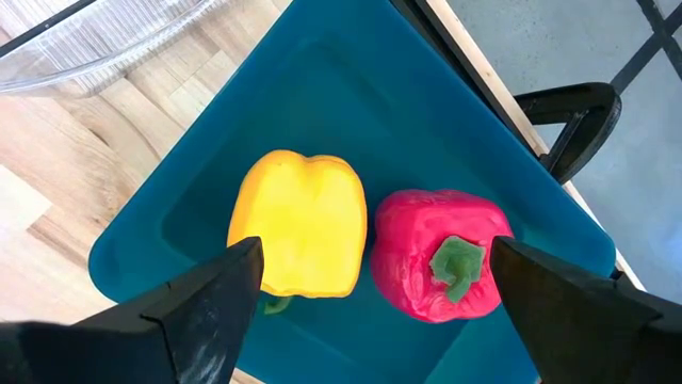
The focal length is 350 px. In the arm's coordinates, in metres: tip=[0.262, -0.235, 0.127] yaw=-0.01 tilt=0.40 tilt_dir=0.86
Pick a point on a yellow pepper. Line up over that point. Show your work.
Yellow pepper: at (298, 223)
Spot straight below the gripper: (337, 227)
Offset right in the image ≈ -0.017 m
Offset up in the image ≈ 0.002 m
Image right, in the arm's axes = (cos(yaw), sin(yaw)) = (cos(-0.01), sin(-0.01)) = (1.000, -0.010)
Image up, in the arm's axes = (-sin(yaw), cos(yaw)) = (0.010, 1.000)
Move = offset right × image right + offset up × image up = -0.017 × (1.000, -0.010) + 0.002 × (0.010, 1.000) = (-0.017, 0.002) m
Target = tip + move = (0.262, -0.235) + (-0.017, 0.002) = (0.245, -0.233) m
Length of the move = √((-0.017)² + 0.002²) = 0.017 m
Lined up already (within 0.02 m)? 0.017 < 0.02, so yes
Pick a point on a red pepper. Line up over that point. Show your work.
Red pepper: at (437, 256)
Spot straight below the gripper: (337, 227)
Offset right in the image ≈ 0.056 m
Offset up in the image ≈ -0.018 m
Image right, in the arm's axes = (cos(yaw), sin(yaw)) = (cos(-0.01), sin(-0.01)) = (1.000, -0.010)
Image up, in the arm's axes = (-sin(yaw), cos(yaw)) = (0.010, 1.000)
Move = offset right × image right + offset up × image up = 0.056 × (1.000, -0.010) + (-0.018) × (0.010, 1.000) = (0.056, -0.019) m
Target = tip + move = (0.262, -0.235) + (0.056, -0.019) = (0.318, -0.254) m
Length of the move = √(0.056² + (-0.019)²) = 0.059 m
Lined up already (within 0.02 m)? 0.059 ≥ 0.02, so no
